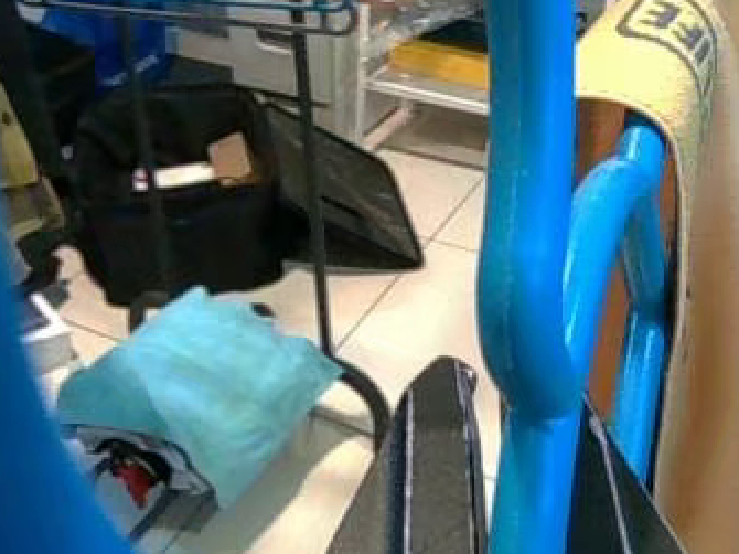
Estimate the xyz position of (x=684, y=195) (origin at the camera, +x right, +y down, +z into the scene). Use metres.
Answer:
(0.049, -0.013, 0.136)

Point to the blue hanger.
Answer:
[528,177]

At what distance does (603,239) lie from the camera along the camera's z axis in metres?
0.085

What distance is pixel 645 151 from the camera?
117 millimetres

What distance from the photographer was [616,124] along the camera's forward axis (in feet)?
0.413

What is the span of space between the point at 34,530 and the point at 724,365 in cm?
14.4

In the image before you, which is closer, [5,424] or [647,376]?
[5,424]

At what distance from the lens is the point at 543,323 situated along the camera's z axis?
0.065 meters

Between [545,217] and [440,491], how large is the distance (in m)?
0.029

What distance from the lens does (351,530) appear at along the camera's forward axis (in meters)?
0.079

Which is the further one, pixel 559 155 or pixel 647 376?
pixel 647 376

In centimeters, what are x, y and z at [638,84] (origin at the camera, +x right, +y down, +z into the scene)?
(4.0, -2.8, 13.0)

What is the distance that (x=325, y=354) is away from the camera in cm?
113.7

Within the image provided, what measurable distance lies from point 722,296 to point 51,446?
0.138m

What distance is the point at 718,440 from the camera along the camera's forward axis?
0.565 feet

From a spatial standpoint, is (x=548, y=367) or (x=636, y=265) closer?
(x=548, y=367)

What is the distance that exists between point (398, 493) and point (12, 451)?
35 millimetres

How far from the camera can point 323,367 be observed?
1.126 metres
